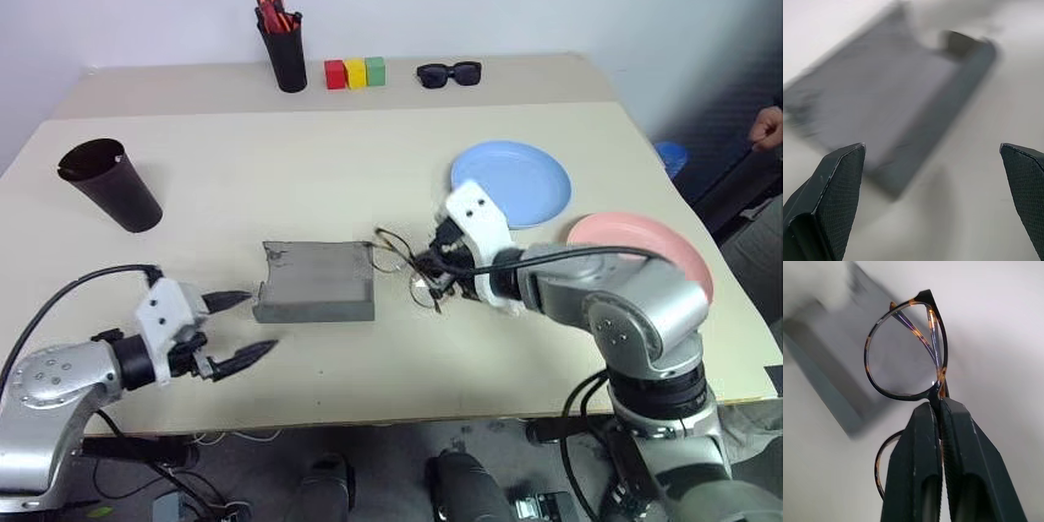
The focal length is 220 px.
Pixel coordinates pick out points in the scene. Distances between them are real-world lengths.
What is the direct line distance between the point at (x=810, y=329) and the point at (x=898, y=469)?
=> Approximately 235 millimeters
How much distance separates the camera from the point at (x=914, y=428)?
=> Approximately 73 millimeters
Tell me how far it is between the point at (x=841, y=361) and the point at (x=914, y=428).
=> Approximately 171 millimeters
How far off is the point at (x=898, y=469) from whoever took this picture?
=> Approximately 62 millimeters
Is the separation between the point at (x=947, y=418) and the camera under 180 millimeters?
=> Yep
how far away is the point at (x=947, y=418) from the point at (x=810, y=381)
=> Approximately 180 millimeters
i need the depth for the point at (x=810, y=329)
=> Approximately 244 millimeters
